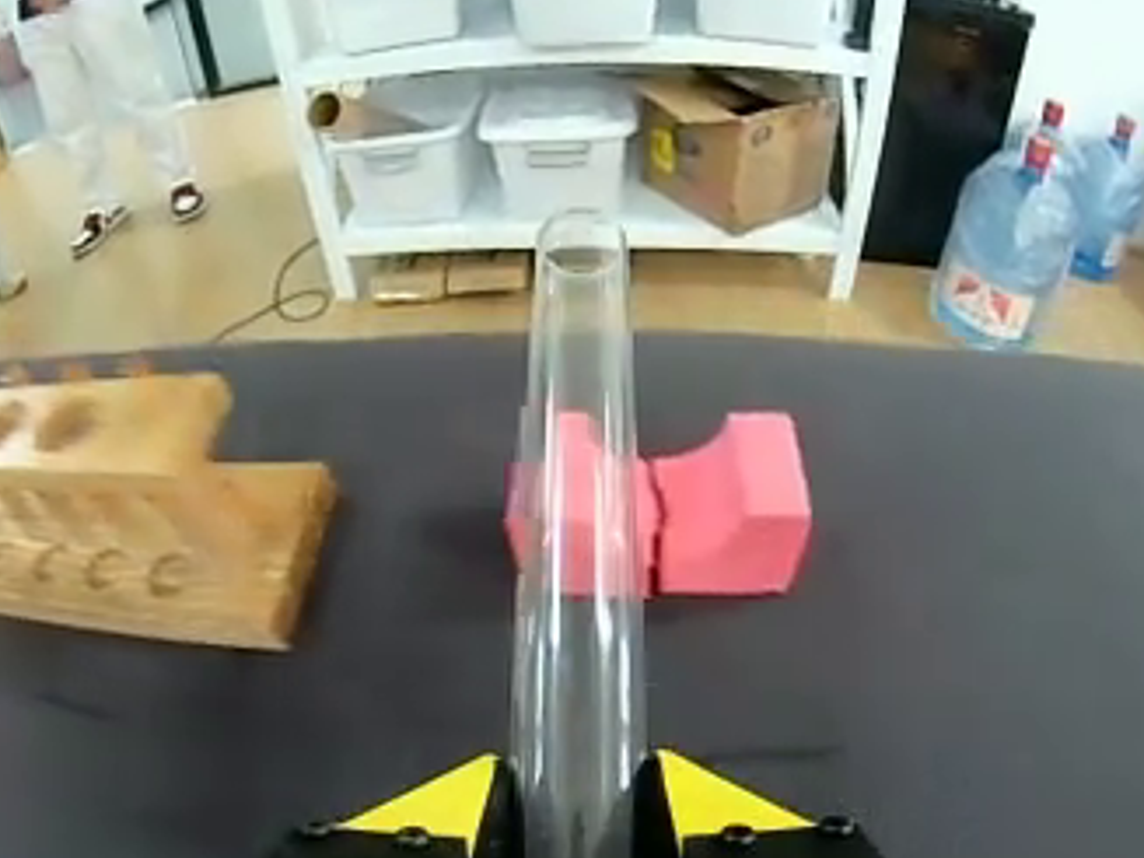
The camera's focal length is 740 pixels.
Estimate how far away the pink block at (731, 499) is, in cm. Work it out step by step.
Real span ≈ 5.2 cm
Edge pixels: (727, 422), (737, 593)
Span in pixels = √((737 − 727)² + (593 − 422)²) = 171 px
Distance = focal length × real span / span in pixels = 740 × 5.2 / 171 = 22.5 cm
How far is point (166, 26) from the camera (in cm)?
259.4
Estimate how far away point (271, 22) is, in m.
1.087
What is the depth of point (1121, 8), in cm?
123.2
